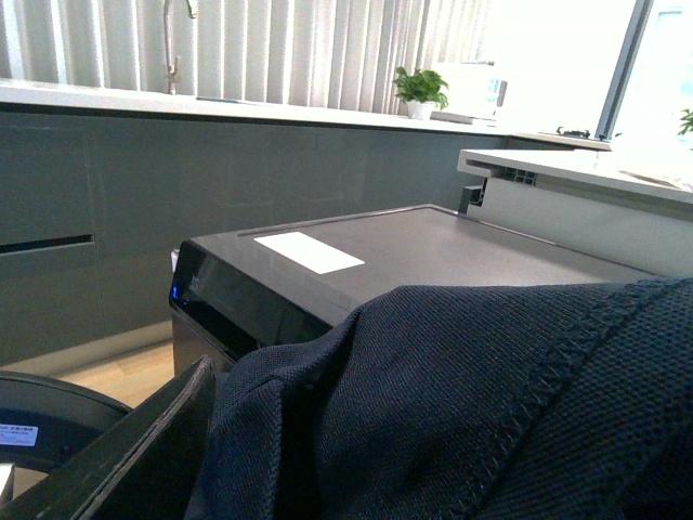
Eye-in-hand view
distance from camera to the clothes at pixel (467, 411)? If something is missing from the image, reply 'missing'.
Answer:
0.069 metres.
Report the depth value at point (434, 275).
Answer:
0.518 metres.
